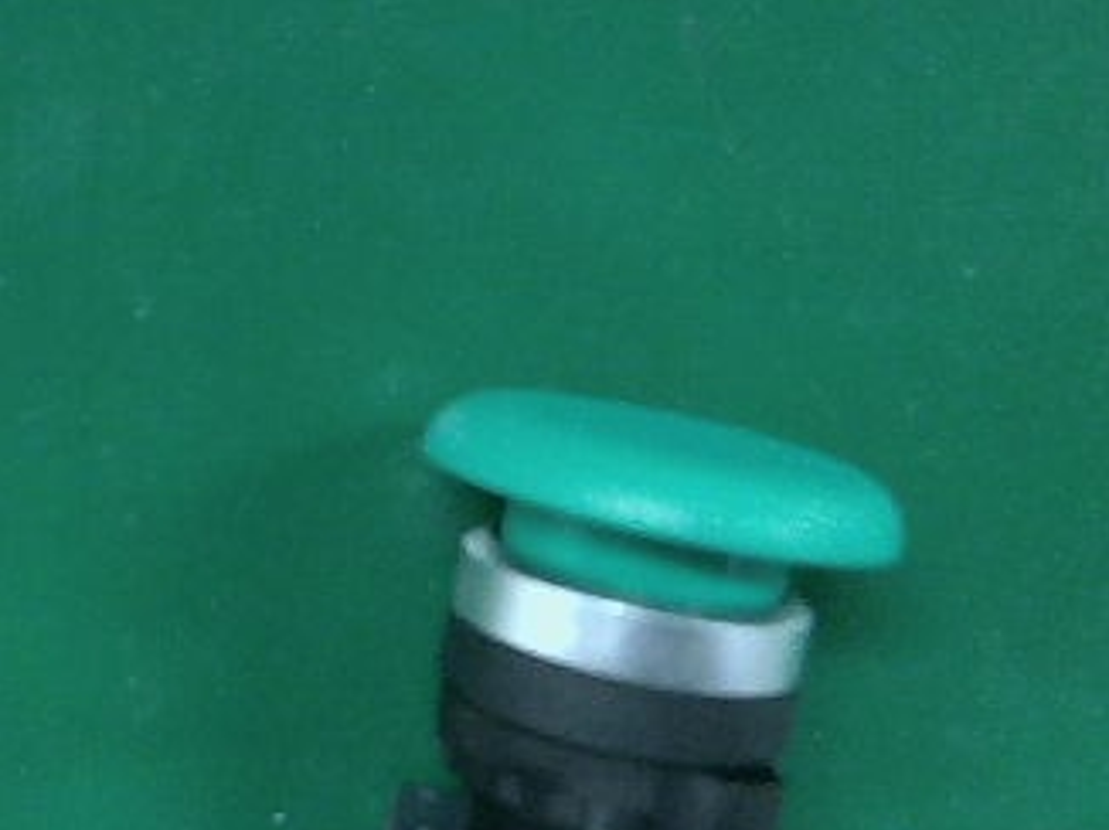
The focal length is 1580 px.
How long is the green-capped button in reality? 1.4 inches.
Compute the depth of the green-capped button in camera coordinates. 4.6 inches.
